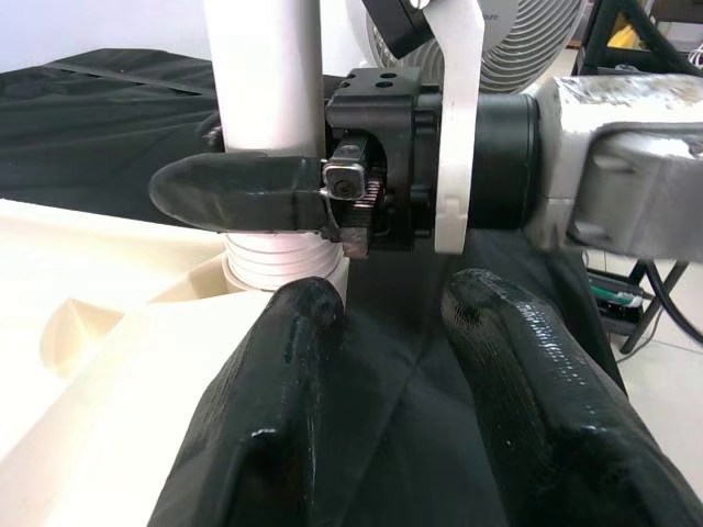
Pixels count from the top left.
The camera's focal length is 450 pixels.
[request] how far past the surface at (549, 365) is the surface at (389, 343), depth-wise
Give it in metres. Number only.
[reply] 0.156
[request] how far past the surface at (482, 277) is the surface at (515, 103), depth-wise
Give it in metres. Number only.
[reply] 0.043
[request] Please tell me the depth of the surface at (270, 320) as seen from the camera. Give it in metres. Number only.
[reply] 0.076
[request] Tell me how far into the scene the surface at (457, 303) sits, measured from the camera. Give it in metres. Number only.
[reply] 0.088
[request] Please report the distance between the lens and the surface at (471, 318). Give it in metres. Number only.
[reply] 0.081
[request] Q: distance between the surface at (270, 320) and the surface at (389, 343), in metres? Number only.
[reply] 0.149
